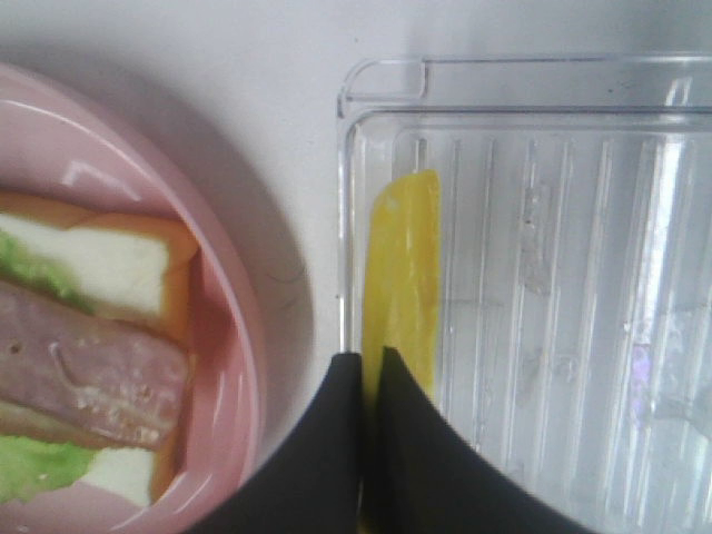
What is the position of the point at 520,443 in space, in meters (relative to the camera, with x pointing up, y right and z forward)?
(-0.067, 0.056, 0.192)

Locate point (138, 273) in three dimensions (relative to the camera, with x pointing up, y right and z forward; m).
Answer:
(-0.008, -0.070, 0.178)

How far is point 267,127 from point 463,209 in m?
0.069

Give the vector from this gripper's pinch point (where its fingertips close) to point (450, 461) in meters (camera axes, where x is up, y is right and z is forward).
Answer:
(0.002, 0.012, -0.044)

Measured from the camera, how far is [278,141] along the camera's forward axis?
18.3 cm

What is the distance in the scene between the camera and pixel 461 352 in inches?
7.41

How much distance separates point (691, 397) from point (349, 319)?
0.111 meters

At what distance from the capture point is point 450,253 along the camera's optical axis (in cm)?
18.0

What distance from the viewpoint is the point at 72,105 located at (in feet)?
0.532

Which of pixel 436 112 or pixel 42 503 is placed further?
pixel 42 503

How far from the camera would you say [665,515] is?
0.189 metres

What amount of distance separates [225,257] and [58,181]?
0.248ft

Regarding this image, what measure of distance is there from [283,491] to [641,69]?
147mm

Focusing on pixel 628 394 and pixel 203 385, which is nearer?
pixel 628 394

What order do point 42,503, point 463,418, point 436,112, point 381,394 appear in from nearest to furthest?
1. point 381,394
2. point 436,112
3. point 463,418
4. point 42,503

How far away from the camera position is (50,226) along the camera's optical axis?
0.612 ft

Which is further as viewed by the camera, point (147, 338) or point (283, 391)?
point (283, 391)

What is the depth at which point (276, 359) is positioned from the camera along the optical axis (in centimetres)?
20.1

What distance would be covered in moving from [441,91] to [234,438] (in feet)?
0.475

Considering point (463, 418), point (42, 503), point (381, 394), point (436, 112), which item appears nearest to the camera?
point (381, 394)

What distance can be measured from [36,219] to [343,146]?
0.106 m

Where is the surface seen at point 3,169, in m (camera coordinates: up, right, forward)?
(0.028, -0.128, 0.203)

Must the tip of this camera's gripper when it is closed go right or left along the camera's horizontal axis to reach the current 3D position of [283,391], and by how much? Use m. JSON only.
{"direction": "left", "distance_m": 0.027}

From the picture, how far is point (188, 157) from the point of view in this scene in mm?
192

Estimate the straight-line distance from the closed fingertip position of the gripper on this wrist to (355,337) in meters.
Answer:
0.077

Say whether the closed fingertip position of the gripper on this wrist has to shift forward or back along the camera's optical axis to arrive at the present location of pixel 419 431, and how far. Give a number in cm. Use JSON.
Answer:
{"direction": "back", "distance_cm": 3.6}

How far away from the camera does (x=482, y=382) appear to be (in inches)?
7.45
